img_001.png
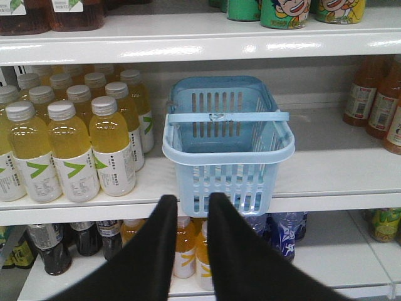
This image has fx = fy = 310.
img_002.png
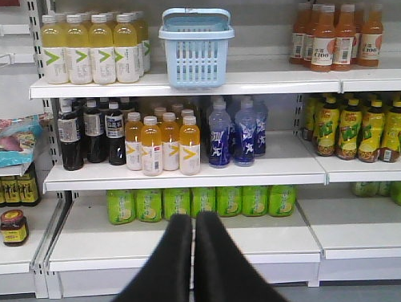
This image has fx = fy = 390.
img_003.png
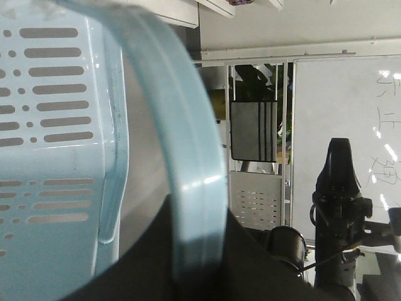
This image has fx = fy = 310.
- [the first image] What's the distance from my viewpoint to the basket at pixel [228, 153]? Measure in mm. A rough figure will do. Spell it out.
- four hundred thirty-one millimetres
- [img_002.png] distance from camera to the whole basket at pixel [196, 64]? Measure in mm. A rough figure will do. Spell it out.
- one thousand forty-five millimetres
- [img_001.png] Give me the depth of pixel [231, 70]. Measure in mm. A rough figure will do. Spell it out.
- eight hundred seven millimetres
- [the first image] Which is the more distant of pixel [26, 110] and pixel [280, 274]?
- pixel [26, 110]
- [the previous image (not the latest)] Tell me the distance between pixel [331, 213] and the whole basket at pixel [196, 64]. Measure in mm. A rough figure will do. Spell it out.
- eight hundred twenty-nine millimetres
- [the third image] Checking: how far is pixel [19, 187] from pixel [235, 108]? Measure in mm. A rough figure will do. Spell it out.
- one thousand eight hundred seven millimetres
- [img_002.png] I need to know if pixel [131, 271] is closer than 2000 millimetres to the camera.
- yep
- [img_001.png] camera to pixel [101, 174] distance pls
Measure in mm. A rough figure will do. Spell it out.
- five hundred forty-nine millimetres
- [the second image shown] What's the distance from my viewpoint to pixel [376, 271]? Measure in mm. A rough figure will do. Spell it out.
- one thousand three hundred eighty-two millimetres
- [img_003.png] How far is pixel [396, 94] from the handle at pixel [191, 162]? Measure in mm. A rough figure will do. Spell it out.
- two thousand one hundred fifteen millimetres
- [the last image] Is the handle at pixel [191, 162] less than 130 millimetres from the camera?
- yep
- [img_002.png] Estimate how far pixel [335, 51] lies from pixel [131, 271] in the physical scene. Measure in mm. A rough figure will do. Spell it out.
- nine hundred sixty-one millimetres
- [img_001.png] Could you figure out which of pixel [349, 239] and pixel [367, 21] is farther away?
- pixel [349, 239]
